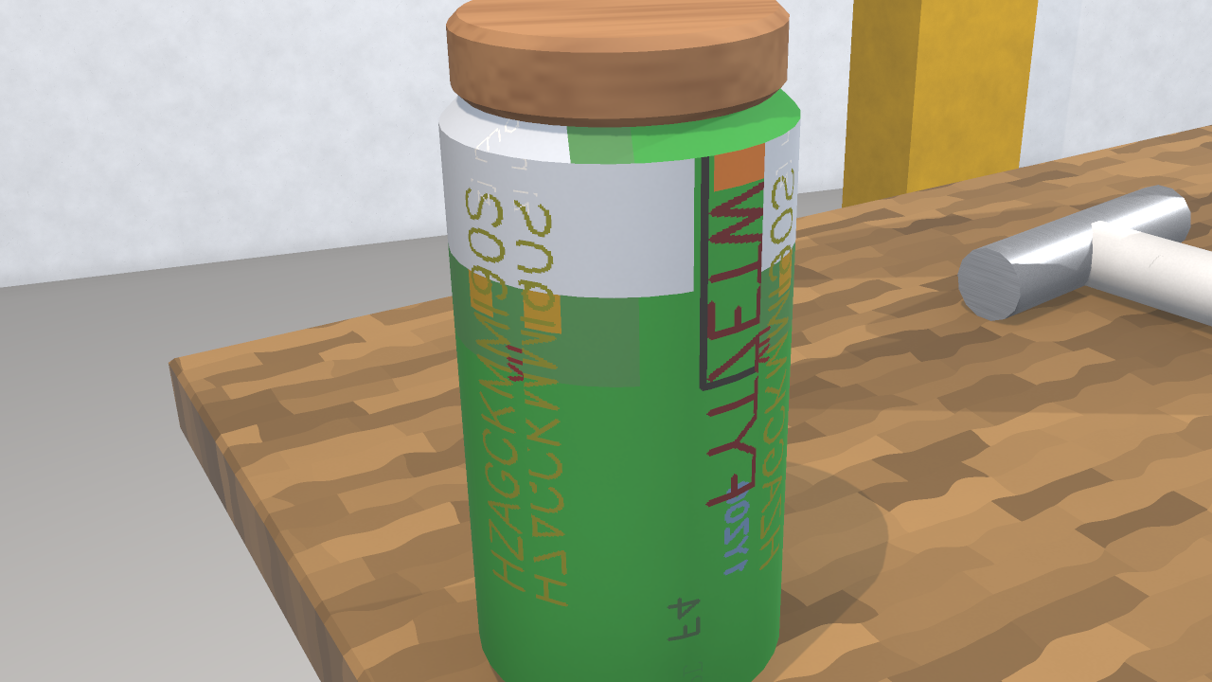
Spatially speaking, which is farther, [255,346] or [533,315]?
[255,346]

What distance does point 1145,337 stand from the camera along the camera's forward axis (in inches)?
17.30

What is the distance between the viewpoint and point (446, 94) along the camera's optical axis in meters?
2.705

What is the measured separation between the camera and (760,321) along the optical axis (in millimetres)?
236

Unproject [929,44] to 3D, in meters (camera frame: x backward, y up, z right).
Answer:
(-1.995, 0.468, 0.510)

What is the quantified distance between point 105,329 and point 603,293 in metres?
2.370

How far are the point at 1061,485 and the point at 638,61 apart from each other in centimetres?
20.8

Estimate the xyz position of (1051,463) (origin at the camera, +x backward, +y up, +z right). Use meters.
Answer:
(-0.363, -0.035, 0.128)

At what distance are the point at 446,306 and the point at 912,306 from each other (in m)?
0.174

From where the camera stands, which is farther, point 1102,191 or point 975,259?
point 1102,191

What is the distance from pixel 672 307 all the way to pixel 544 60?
4.8 cm

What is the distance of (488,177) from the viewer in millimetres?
222

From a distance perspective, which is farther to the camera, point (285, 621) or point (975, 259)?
point (285, 621)

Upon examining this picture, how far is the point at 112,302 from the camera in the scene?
2514 mm

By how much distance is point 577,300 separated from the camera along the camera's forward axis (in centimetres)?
22.3

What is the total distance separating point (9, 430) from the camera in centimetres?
203.2

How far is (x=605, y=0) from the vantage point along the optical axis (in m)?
0.240

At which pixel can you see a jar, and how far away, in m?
(623, 330), 0.224 m
